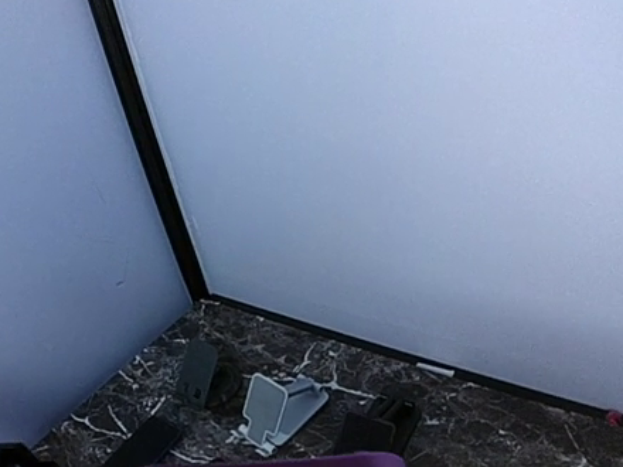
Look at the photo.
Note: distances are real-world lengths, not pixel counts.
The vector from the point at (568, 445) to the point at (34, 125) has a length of 0.886m.
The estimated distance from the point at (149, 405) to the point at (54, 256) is 0.290m.
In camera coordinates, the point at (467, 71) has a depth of 0.488m.
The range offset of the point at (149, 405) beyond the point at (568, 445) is 0.177m.
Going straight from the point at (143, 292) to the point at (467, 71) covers 0.689m.
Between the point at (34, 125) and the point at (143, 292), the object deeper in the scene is the point at (143, 292).
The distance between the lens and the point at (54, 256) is 0.714m.
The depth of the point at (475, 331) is 0.650m.
